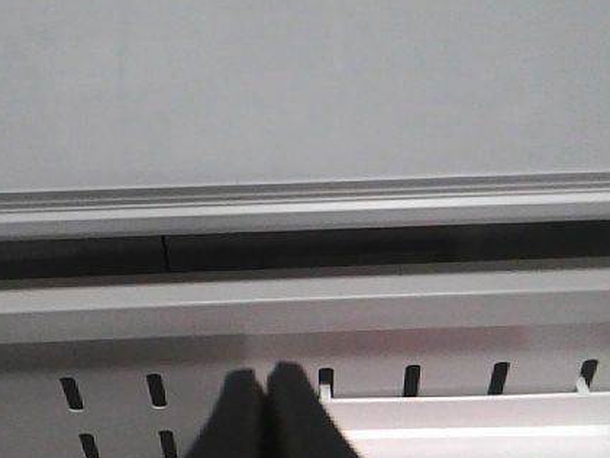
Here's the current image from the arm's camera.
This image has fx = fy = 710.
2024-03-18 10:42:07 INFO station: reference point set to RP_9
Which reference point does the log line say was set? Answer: The log line says the reference point was set to RP_9.
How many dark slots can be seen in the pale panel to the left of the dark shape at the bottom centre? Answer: There are four dark slots there.
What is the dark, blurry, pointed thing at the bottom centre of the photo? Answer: The gripper's fingertips
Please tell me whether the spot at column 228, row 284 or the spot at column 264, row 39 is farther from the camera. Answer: The spot at column 228, row 284.
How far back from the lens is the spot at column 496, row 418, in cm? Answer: ~33.0 cm.
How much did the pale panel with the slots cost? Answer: I can't tell what the panel cost from the photo.
